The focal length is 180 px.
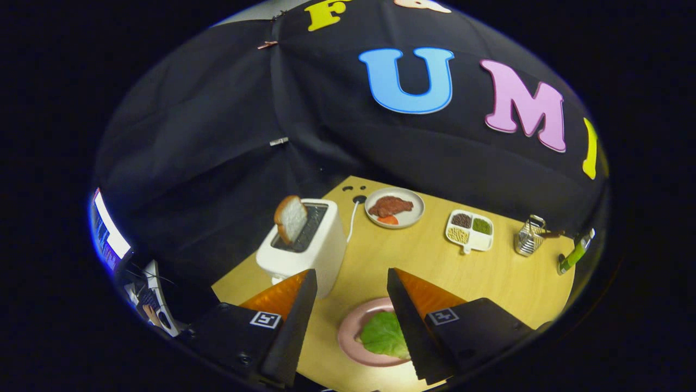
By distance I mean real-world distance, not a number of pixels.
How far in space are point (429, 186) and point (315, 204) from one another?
0.477 m

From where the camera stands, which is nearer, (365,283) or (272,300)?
(272,300)

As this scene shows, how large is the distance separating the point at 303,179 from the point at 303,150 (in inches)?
7.87

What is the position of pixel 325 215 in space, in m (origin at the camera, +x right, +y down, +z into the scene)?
(-0.059, 0.031, 0.371)

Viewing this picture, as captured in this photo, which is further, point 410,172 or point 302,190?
point 302,190

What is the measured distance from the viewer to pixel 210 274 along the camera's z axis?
64.2cm

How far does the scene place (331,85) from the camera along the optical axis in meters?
0.586

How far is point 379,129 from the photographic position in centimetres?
63.1

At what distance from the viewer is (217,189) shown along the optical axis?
2.102ft

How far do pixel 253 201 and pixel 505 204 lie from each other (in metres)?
1.137

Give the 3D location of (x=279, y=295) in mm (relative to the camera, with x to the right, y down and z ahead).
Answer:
(-49, 70, 95)

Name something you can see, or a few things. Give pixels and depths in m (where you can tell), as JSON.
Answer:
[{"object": "pink plate", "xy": [348, 332], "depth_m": 0.268}, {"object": "white toaster", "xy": [310, 247], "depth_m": 0.300}, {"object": "metal grater", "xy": [529, 237]}, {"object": "leafy greens", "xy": [384, 335], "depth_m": 0.240}, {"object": "white plate", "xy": [375, 215], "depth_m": 0.578}, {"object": "white cord", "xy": [352, 220]}]

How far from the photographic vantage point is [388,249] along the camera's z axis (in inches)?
18.44

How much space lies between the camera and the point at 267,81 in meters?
0.614

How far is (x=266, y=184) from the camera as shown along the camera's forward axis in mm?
849

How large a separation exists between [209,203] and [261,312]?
832 mm

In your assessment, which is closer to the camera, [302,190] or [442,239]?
[442,239]

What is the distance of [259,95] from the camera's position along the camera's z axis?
0.624 metres
